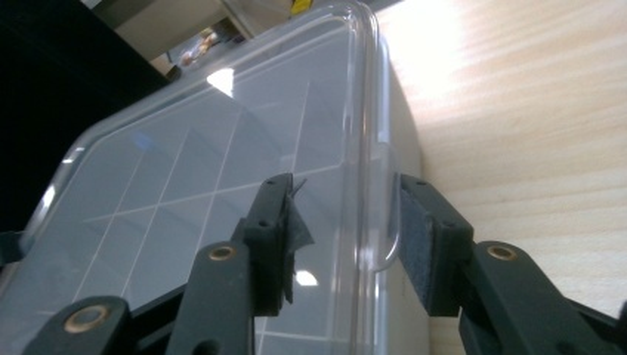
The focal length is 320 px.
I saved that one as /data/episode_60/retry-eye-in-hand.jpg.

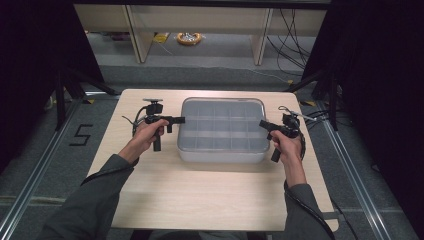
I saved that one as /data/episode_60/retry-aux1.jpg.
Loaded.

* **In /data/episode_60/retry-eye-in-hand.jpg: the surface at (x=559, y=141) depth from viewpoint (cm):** 17.4
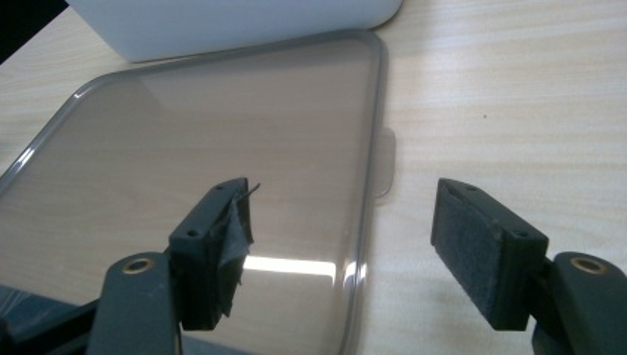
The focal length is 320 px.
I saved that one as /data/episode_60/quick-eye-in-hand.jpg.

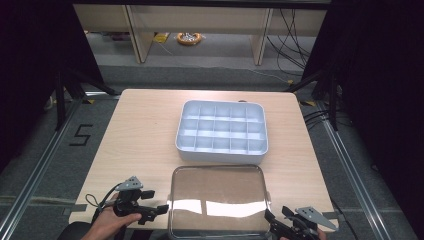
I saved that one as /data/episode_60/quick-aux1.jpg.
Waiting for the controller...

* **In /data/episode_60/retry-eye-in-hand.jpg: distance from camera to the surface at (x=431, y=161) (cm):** 20.8
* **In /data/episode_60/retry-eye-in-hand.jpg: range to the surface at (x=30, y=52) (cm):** 127.6
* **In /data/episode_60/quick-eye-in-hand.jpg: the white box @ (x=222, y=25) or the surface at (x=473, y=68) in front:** surface at (x=473, y=68)
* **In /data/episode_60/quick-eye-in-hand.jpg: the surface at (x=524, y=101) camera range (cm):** 16.8
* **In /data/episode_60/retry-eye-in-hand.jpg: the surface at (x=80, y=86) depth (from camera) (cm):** 137.8
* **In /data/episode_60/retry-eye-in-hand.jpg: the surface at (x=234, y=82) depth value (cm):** 22.1
